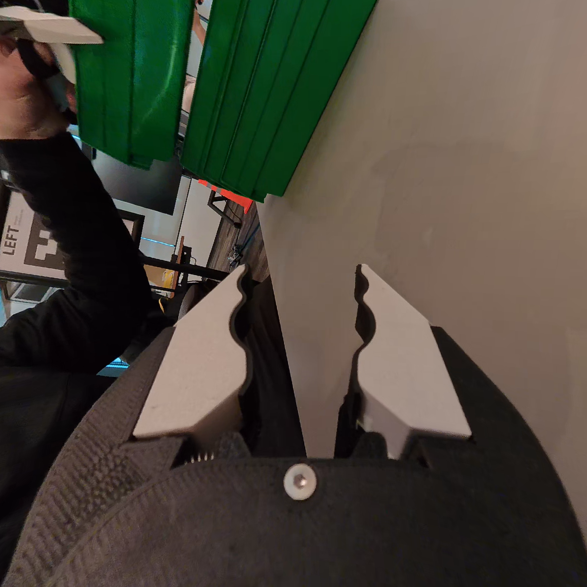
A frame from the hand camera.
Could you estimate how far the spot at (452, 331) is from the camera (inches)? 5.8 in.
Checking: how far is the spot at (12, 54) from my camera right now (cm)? 30.4 cm.
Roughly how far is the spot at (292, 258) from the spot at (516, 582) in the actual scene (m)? 0.349 m.
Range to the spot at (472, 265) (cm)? 14.4 cm.
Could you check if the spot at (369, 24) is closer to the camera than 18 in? Yes.
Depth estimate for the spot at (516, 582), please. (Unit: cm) 3.8 cm.
